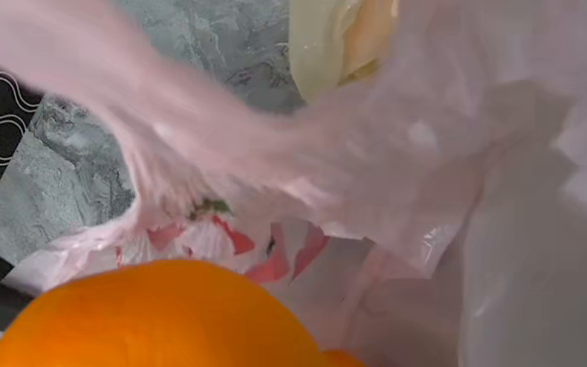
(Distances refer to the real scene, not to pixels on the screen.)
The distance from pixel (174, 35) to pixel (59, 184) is 8 inches.
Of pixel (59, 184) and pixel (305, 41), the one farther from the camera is pixel (59, 184).
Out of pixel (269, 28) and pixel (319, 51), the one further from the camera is pixel (269, 28).
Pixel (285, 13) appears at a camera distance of 18 inches.
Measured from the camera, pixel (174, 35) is 21 inches away.
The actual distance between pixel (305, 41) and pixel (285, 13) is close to 7 inches.
